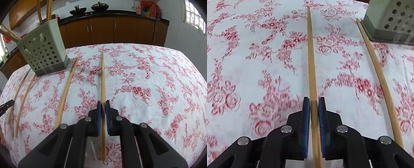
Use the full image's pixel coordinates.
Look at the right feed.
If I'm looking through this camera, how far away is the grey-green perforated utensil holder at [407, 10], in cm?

14.7

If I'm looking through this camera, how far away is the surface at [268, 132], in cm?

11.5

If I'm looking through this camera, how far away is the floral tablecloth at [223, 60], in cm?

15.0

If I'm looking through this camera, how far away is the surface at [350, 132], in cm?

7.6

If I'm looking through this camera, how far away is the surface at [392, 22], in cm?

17.0

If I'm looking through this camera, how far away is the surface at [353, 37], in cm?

19.9

